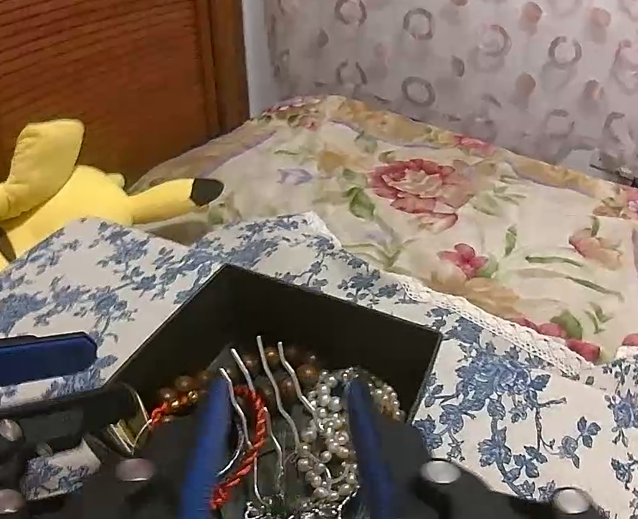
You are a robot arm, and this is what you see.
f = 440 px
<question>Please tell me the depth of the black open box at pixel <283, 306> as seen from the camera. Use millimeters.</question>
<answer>242 mm</answer>
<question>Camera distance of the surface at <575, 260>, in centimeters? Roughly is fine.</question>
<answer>81 cm</answer>
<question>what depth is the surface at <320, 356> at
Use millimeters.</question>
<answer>248 mm</answer>
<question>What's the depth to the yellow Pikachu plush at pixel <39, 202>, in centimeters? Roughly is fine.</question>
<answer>56 cm</answer>
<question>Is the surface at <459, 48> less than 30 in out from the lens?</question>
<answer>no</answer>
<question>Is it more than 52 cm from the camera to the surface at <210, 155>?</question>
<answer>yes</answer>
